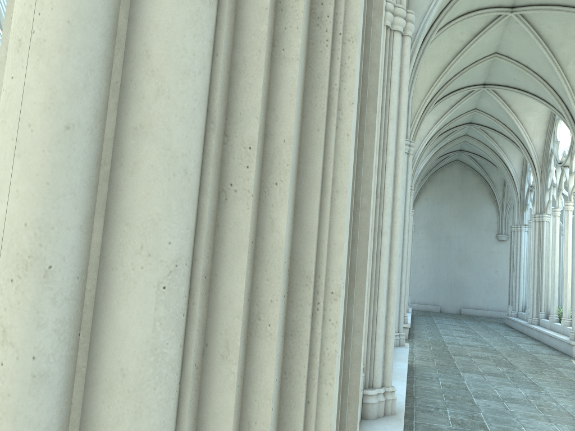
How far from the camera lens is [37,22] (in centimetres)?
60

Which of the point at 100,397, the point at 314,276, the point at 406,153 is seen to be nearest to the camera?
the point at 100,397

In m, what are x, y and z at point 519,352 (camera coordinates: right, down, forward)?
(5.55, 3.28, 11.90)

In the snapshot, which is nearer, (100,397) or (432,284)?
(100,397)

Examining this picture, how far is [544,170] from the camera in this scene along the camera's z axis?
16.8m

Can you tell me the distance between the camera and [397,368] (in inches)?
257

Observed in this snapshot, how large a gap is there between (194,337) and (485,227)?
2627 centimetres

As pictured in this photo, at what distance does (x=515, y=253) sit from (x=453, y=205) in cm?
574

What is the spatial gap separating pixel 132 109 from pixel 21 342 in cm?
31

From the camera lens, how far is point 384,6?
126 cm

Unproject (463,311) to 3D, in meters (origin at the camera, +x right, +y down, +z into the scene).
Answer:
(8.68, 4.75, 24.55)

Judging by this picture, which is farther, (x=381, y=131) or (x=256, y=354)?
(x=381, y=131)

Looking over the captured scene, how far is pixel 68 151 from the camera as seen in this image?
1.94 ft

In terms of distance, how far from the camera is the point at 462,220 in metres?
25.2

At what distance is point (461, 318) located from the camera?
71.6ft

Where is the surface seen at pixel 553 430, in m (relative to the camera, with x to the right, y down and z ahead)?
(2.97, 2.39, 5.54)

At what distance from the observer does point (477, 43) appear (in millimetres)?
12433

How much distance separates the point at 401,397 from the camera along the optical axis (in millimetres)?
5013

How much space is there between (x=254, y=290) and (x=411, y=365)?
8.98 m

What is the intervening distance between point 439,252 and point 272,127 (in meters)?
25.9

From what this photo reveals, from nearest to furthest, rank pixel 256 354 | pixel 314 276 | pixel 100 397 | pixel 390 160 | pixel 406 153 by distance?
pixel 100 397, pixel 256 354, pixel 314 276, pixel 390 160, pixel 406 153

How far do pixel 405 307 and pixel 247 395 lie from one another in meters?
13.1

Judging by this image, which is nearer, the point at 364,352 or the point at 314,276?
the point at 314,276
